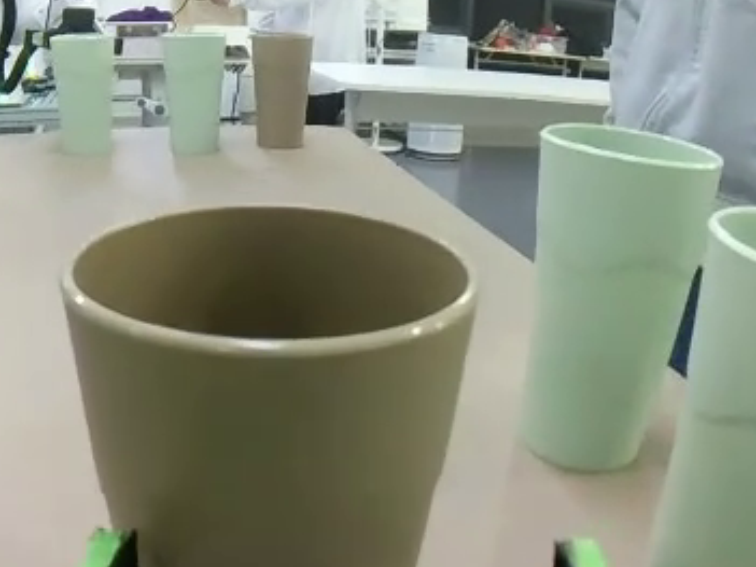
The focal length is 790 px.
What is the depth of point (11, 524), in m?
0.32
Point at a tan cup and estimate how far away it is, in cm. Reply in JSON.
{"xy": [272, 352], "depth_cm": 10.8}
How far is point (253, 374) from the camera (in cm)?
10.9
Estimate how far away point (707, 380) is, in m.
0.18
